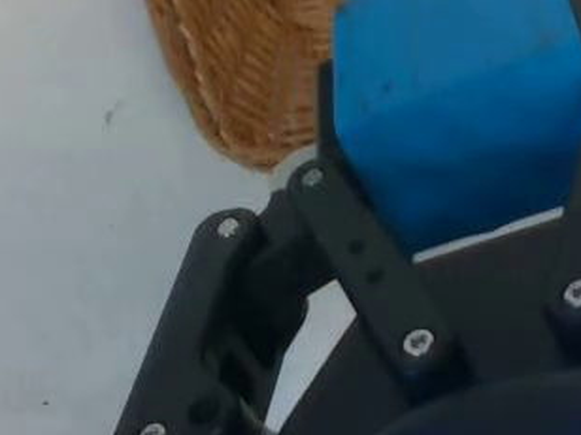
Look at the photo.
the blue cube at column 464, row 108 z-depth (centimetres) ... 17.9
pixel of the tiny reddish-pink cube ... not in this picture
